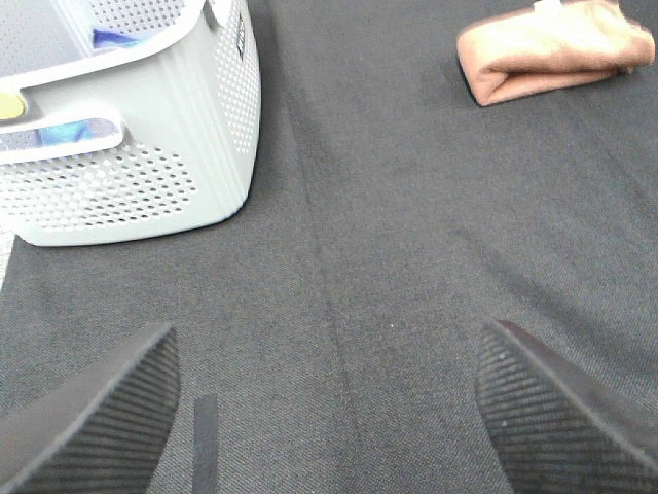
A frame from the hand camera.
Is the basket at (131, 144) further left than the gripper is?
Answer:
yep
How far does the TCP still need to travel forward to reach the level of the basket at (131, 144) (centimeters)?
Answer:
28.2
